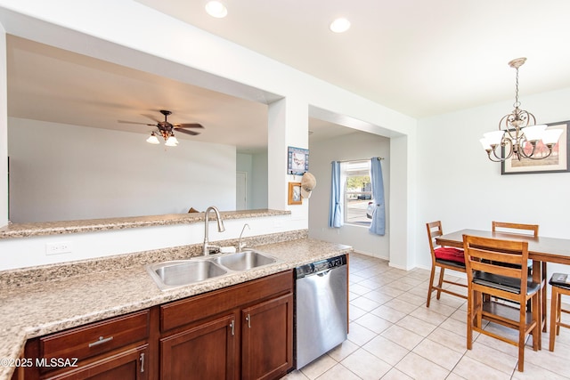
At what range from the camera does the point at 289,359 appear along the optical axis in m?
1.79

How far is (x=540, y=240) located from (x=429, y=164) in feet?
6.16

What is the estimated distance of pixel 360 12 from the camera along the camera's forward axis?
5.65 feet

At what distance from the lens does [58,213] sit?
456 centimetres

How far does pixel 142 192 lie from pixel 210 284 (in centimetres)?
480

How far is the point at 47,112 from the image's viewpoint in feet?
12.8

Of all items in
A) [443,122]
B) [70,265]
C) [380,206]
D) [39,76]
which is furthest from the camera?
[380,206]

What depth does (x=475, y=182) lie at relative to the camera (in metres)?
3.65

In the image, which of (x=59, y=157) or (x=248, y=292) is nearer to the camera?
(x=248, y=292)

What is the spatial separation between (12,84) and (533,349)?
5.93 metres

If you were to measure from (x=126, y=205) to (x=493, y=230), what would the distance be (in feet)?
20.5

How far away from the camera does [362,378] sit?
1.82m

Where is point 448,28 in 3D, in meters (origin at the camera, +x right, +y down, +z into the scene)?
(1.24, -1.23, 1.88)

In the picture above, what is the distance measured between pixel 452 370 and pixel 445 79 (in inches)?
110

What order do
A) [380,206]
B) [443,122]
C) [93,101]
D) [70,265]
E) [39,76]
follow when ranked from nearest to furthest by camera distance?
[70,265] < [39,76] < [93,101] < [443,122] < [380,206]

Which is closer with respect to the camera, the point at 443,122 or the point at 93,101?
the point at 93,101

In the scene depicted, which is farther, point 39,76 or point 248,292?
point 39,76

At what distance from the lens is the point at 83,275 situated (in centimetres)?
146

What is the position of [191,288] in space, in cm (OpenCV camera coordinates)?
(-49, 52, 129)

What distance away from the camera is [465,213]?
375cm

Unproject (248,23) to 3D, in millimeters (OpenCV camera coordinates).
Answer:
(-275, -1238, 1839)

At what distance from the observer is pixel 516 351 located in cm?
208

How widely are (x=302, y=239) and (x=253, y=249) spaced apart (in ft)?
1.98
